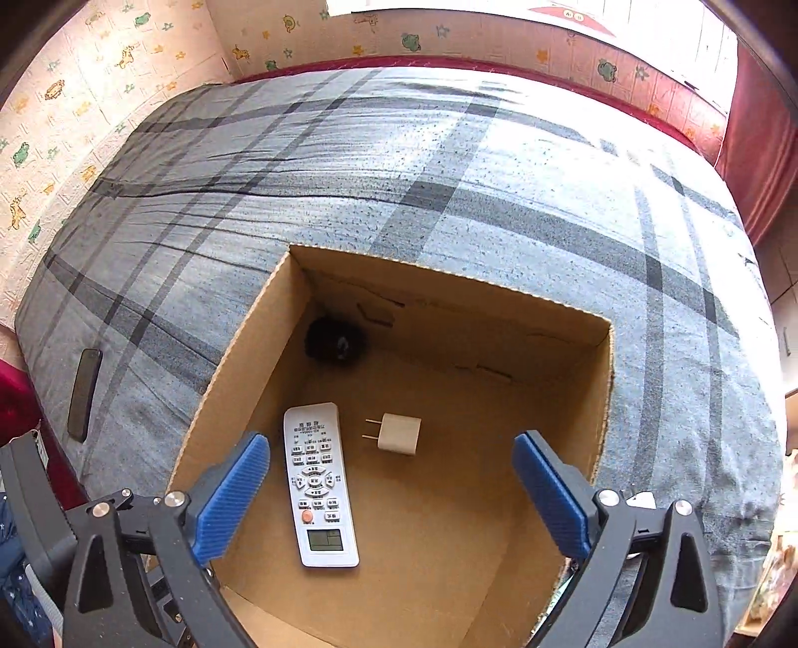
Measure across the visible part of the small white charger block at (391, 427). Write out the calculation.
Actual size ≈ 2.8 cm
Edges: (388, 450), (394, 414)
Size in pixels = sqrt((394 - 388)^2 + (450 - 414)^2) = 36 px
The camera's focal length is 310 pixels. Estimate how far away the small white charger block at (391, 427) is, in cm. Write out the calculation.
Depth = focal length * actual size / size in pixels = 310 * 2.8 / 36 = 24.1 cm
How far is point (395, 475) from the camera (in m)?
0.231
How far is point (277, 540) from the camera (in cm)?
21.4
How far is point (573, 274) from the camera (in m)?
0.288
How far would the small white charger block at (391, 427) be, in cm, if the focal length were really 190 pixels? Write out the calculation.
Depth = focal length * actual size / size in pixels = 190 * 2.8 / 36 = 14.8 cm
